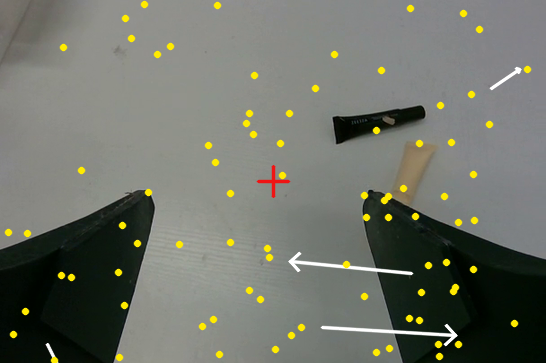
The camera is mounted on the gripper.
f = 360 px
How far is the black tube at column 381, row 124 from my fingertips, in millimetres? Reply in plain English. Measured at the fingertips, my distance to the black tube at column 381, row 124 is 254 mm.
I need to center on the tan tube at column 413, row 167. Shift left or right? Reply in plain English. Relative to the gripper, the tan tube at column 413, row 167 is on the right.
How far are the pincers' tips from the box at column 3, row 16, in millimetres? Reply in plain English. The box at column 3, row 16 is located 417 mm from the end effector's fingertips.
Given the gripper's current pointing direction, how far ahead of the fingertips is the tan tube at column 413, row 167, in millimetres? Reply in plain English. Only counting the approach direction, the tan tube at column 413, row 167 is forward of the fingertip plane by 135 mm.
